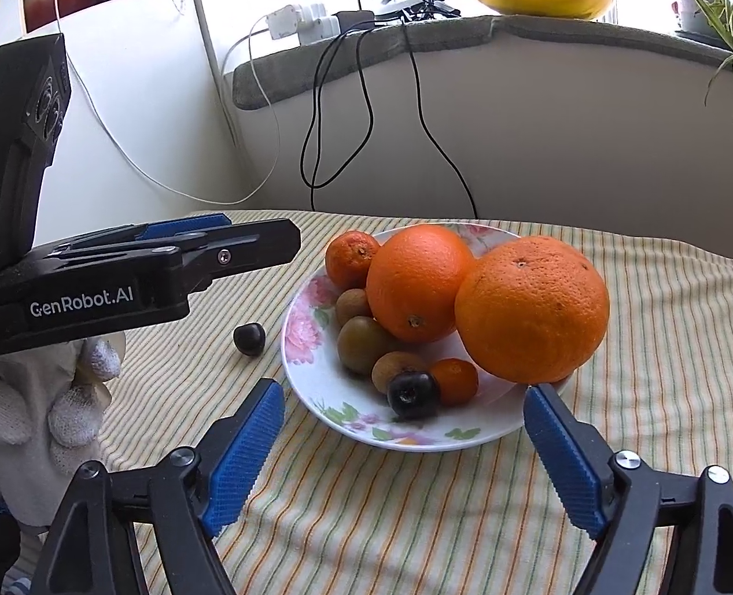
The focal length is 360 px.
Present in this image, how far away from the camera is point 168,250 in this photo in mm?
85

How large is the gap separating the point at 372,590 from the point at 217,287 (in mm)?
296

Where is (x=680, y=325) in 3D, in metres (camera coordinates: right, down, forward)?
(0.214, 0.021, 0.174)

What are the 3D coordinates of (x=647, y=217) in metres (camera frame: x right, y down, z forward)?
(0.357, -0.103, 0.344)

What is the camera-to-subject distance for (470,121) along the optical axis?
1.261ft

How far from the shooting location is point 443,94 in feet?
1.234

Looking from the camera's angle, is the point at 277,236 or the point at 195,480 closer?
the point at 195,480

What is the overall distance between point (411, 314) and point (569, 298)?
0.081m

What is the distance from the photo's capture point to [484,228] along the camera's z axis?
25.0 centimetres

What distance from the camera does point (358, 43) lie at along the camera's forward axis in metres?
0.359

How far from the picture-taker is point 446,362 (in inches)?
7.13

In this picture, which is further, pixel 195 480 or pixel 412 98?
pixel 412 98

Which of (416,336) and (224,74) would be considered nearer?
(416,336)

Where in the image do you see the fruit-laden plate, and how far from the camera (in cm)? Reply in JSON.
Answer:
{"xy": [341, 411], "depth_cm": 17.0}

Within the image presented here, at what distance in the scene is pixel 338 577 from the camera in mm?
126

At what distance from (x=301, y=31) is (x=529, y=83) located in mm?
344

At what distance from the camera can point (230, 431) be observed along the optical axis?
3.41 inches

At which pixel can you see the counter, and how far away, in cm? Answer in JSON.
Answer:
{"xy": [688, 388], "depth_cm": 14.2}

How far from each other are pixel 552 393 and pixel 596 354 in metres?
0.121
